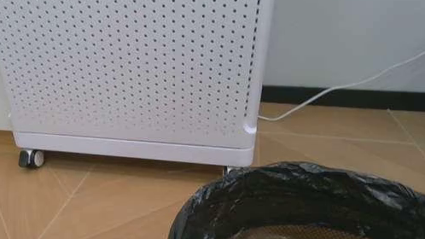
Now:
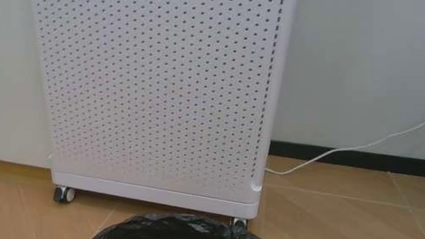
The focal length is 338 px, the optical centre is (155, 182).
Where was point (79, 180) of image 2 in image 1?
[48, 140]
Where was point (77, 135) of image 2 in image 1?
[36, 85]
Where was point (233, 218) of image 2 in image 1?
[226, 168]
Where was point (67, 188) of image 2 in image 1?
[34, 150]
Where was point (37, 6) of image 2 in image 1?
out of view
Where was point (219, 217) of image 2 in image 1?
[210, 167]
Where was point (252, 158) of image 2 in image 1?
[245, 93]
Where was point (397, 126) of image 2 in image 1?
[398, 57]
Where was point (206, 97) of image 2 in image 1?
[187, 20]
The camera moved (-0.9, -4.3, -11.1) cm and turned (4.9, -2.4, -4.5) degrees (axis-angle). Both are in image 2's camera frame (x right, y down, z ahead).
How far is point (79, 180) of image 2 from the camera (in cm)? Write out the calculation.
Same point in image 1: (48, 140)
Lens distortion: small
Without the rotation = (48, 140) rotated by (-4.9, 2.4, 4.5) degrees = (67, 162)
Parallax in y = 162 - 180 = -18 px
Pixels from centre = 162 - 182 = -20 px
Depth = (focal length * move down - pixels from centre * move ahead) / parallax = (338 * (-4.3) - (-20) * (-11.1)) / (-18) = (-1453.4 - 222) / (-18) = -1675.4 / (-18) = 93.1 cm
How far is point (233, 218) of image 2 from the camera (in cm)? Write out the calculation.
Same point in image 1: (226, 168)
Lens distortion: small
Without the rotation = (226, 168) rotated by (-4.9, 2.4, 4.5) degrees = (241, 203)
Parallax in y = 203 - 218 = -15 px
Pixels from centre = 203 - 182 = 21 px
Depth = (focal length * move down - pixels from centre * move ahead) / parallax = (338 * (-4.3) - 21 * (-11.1)) / (-15) = (-1453.4 - (-233.1)) / (-15) = -1220.3 / (-15) = 81.4 cm
